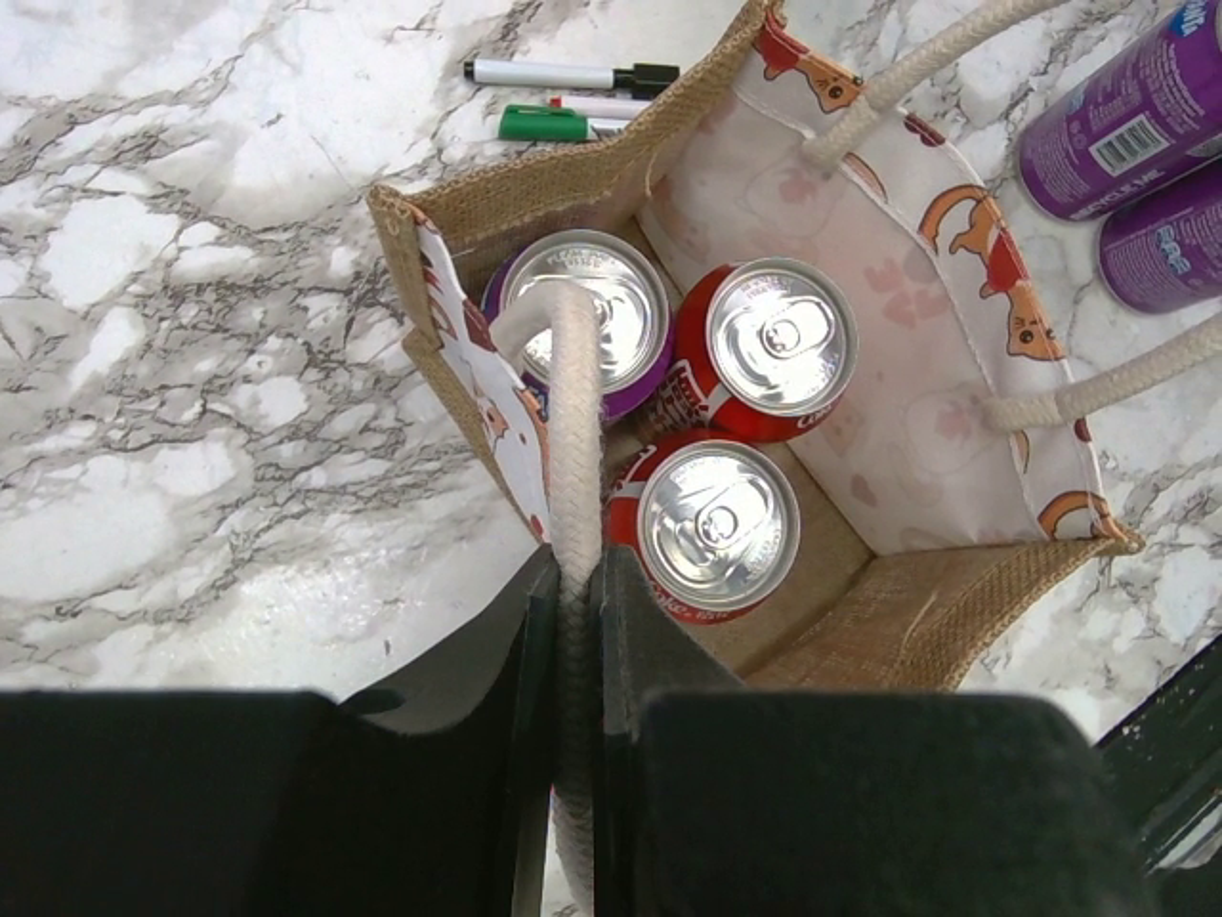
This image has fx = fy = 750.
Q: Before the grasp: does the red Coca-Cola can near (766, 329) fit within a 5 in grip aperture?
A: yes
Q: Do you think the purple can near (1138, 125) or the red Coca-Cola can near (766, 329) is closer to the camera?
A: the red Coca-Cola can
Q: Where along the depth axis is the bag, counting from the camera? [inches]
A: 10.8 in
